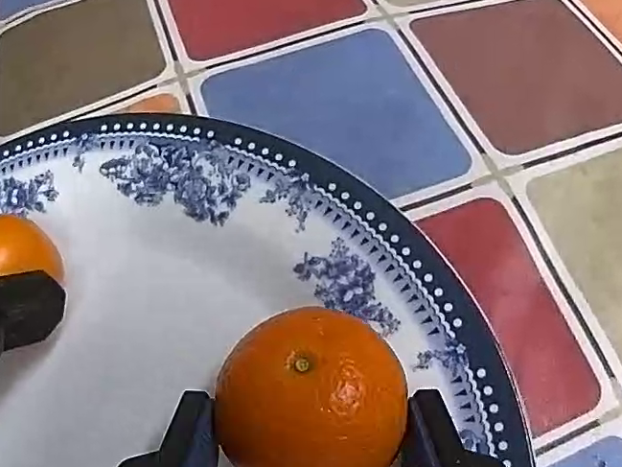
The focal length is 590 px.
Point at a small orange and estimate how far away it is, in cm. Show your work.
Position in the image: (309, 390)
Edges: (215, 403), (405, 403)
Size in the image = 405 - 215 = 190 px
Actual size ~ 3.6 cm
Distance = focal length * actual size / size in the image = 590 * 3.6 / 190 = 11.2 cm
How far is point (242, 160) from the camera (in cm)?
15.9
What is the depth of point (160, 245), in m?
0.157
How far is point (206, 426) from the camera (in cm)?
10.8
